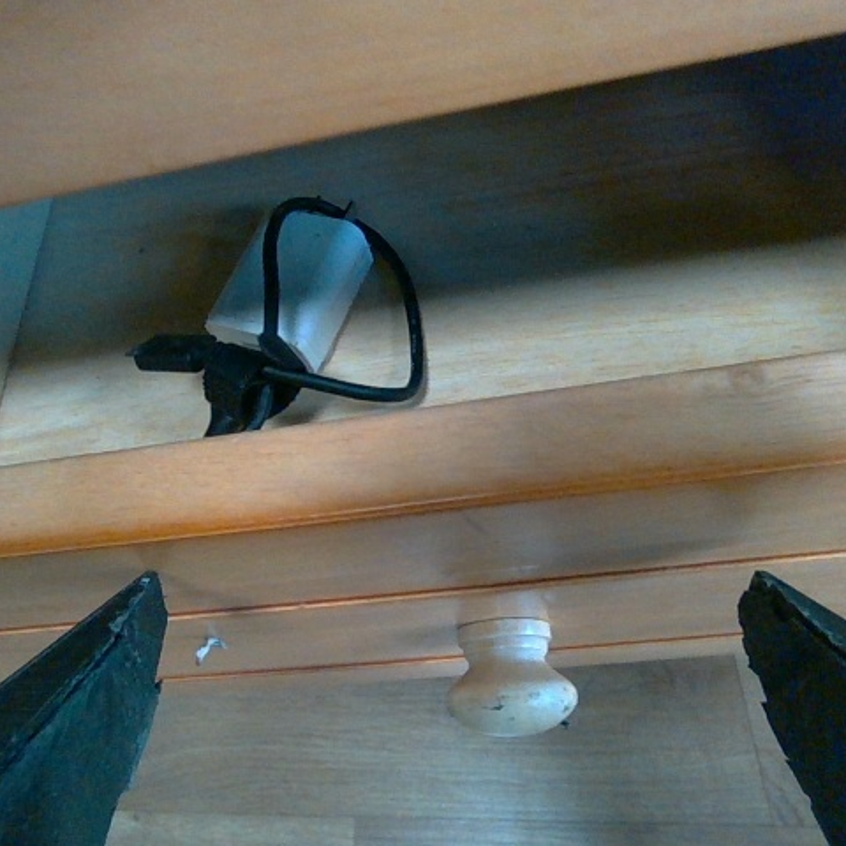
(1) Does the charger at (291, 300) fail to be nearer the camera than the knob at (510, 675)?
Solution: yes
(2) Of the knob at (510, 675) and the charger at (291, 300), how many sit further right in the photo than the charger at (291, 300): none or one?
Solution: one
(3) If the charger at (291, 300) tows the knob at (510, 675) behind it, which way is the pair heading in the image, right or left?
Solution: left
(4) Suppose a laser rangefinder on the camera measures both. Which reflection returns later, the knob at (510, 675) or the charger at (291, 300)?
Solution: the charger
